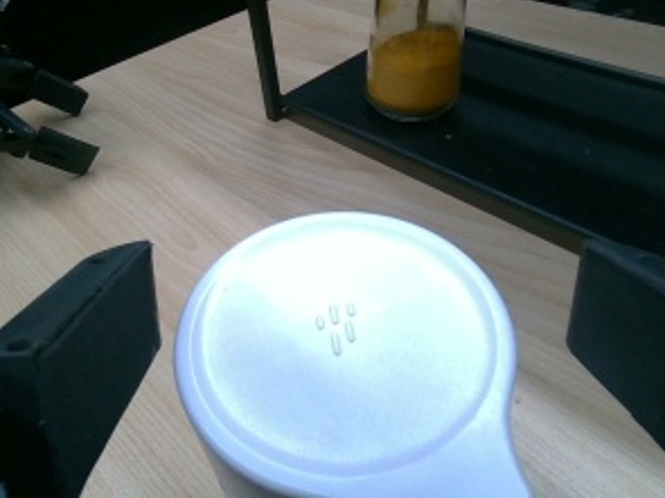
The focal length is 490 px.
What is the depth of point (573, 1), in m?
2.025
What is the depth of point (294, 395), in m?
0.079
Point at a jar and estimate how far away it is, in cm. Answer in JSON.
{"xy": [413, 79], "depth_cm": 31.7}
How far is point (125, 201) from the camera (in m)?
0.324
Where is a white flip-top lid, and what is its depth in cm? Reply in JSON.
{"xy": [346, 341], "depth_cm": 8.5}
